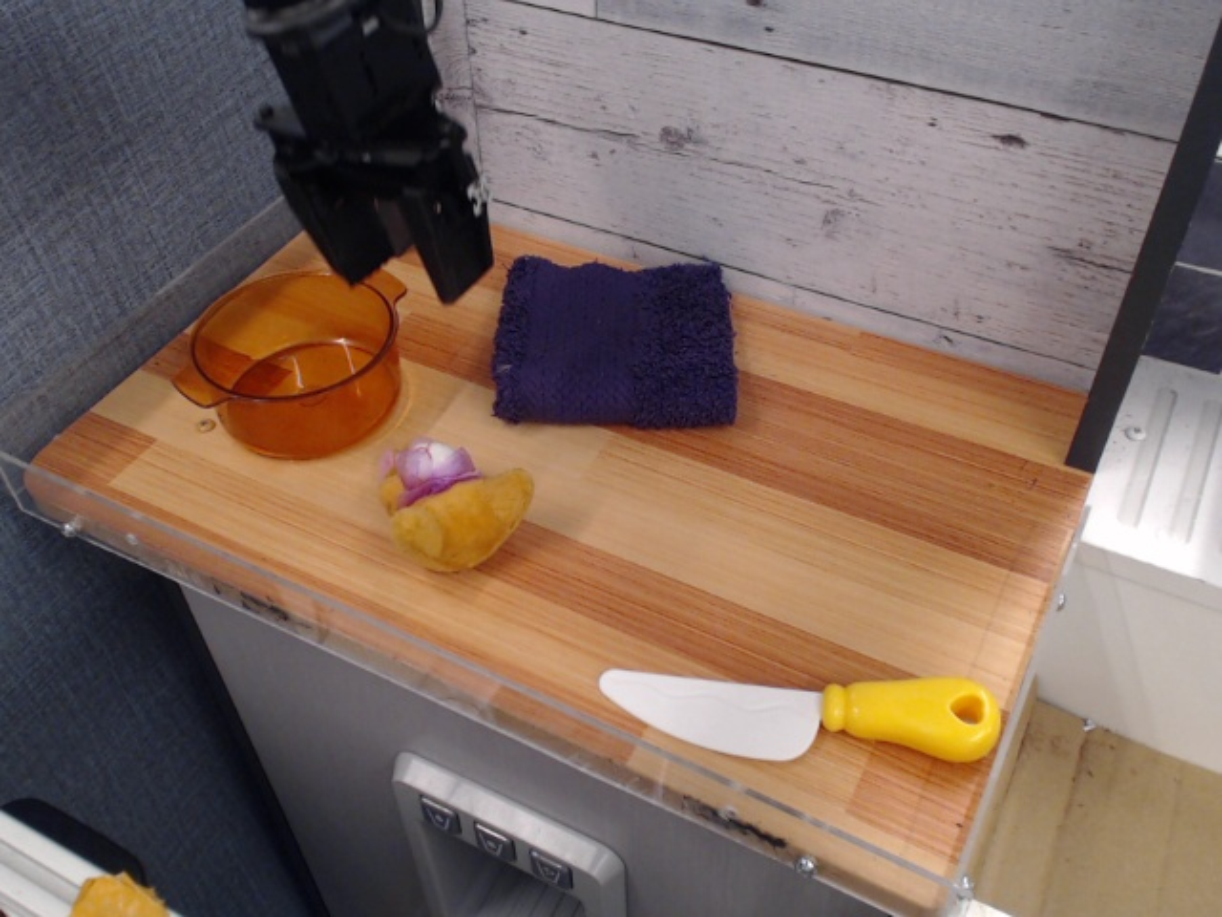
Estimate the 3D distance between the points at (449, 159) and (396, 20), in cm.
5.4
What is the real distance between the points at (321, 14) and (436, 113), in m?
0.049
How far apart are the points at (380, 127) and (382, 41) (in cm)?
2.8
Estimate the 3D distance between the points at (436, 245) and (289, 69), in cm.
7.4
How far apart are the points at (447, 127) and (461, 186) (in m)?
0.020
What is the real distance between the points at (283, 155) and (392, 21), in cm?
7.7
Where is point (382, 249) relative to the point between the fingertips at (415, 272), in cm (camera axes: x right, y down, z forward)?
-1.6, -1.2, 1.8
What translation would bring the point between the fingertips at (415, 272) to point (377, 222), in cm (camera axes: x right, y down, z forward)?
-1.7, -2.2, 1.3
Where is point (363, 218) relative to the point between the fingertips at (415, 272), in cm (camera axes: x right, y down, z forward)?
-2.1, -2.2, 0.7
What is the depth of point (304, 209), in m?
0.434
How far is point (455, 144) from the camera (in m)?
0.377
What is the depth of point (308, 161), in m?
0.432
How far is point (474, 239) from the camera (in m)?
0.424
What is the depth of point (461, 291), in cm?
41.8
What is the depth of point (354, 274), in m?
0.457
